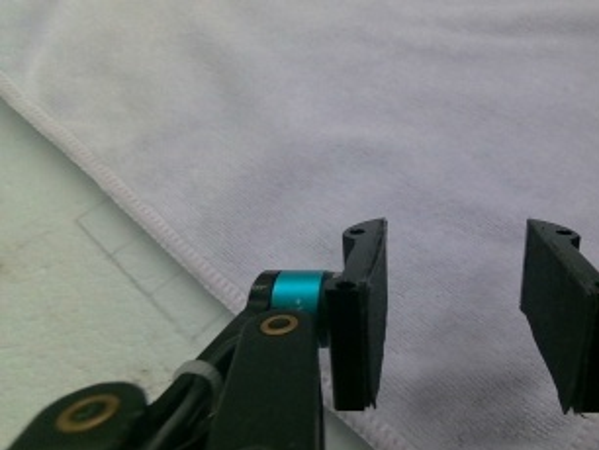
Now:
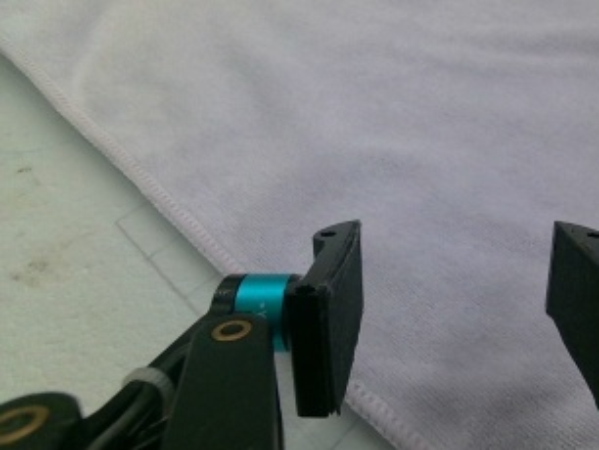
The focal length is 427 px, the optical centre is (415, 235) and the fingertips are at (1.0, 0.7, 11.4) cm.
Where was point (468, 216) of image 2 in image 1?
[440, 202]
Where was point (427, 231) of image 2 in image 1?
[398, 219]
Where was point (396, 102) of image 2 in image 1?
[366, 88]
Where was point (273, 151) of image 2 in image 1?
[238, 142]
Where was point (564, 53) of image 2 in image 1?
[538, 34]
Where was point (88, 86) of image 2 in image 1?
[42, 79]
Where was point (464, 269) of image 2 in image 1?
[436, 256]
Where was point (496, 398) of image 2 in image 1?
[467, 386]
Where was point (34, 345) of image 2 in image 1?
out of view
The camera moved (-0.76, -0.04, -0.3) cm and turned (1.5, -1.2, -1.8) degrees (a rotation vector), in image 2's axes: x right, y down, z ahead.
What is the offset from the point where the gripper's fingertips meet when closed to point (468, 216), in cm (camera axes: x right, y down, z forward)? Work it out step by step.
In image 1: (440, 202)
Lens distortion: small
Without the rotation = (440, 202) rotated by (-1.5, 1.2, 1.8) degrees = (450, 214)
Shift in x = 450 − 468 = -18 px
Pixels from centre = 450 − 415 = 35 px
Depth = (focal length × move right − pixels from centre × move ahead) / shift = (427 × (-0.76) − 35 × (-0.3)) / (-18) = (-324.52 − (-10.5)) / (-18) = -314.02 / (-18) = 17.4 cm
Right of the camera = (x − centre x) × depth / focal length = (468 − 415) × 17.4 / 427 = 2.2 cm
Down from the camera = (y − centre y) × depth / focal length = (216 − 235) × 17.4 / 427 = -0.8 cm
From the fingertips = (right, down, depth) − fingertips = (2.2, -0.8, 17.4) − (1.0, 0.7, 11.4) = (1.2, -1.5, 6.0) cm
Is that point where the fingertips would close? no
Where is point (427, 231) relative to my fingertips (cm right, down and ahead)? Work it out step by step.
In image 1: (398, 219)
Lens distortion: small
Without the rotation = (398, 219) rotated by (-1.5, 1.2, 1.8) degrees = (407, 230)
Shift in x = 407 − 427 = -20 px
Pixels from centre = 407 − 415 = -8 px
Depth = (focal length × move right − pixels from centre × move ahead) / shift = (427 × (-0.76) − (-8) × (-0.3)) / (-20) = (-324.52 − 2.4) / (-20) = -326.92 / (-20) = 16.3 cm
Right of the camera = (x − centre x) × depth / focal length = (427 − 415) × 16.3 / 427 = 0.5 cm
Down from the camera = (y − centre y) × depth / focal length = (231 − 235) × 16.3 / 427 = -0.2 cm
From the fingertips = (right, down, depth) − fingertips = (0.5, -0.2, 16.3) − (1.0, 0.7, 11.4) = (-0.5, -0.9, 4.9) cm
Is that point where the fingertips would close? no
